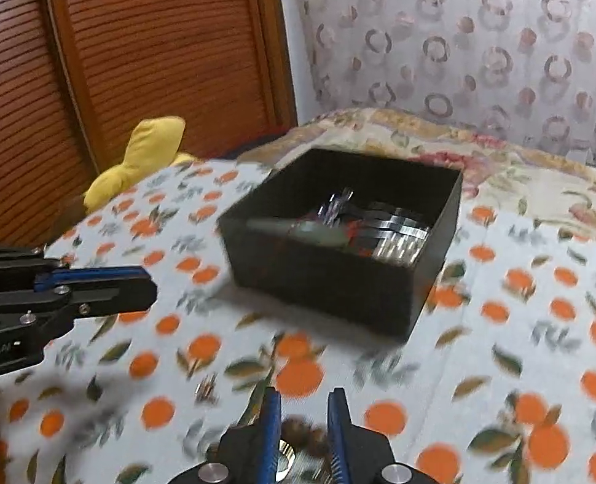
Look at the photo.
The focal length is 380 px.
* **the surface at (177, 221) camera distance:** 37 centimeters
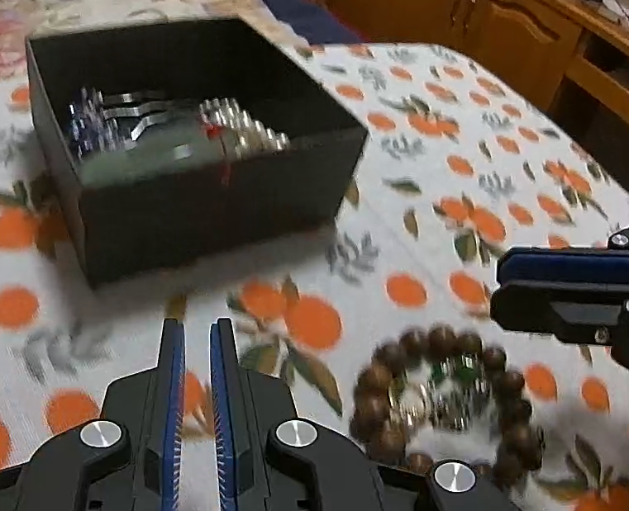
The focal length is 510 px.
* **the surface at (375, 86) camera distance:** 38 centimeters
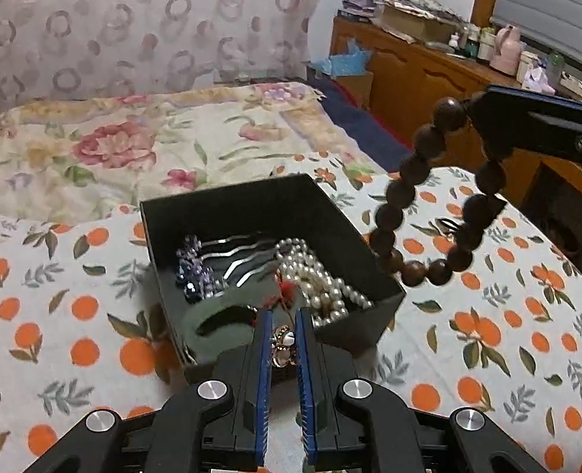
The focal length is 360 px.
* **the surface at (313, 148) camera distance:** 101 centimeters
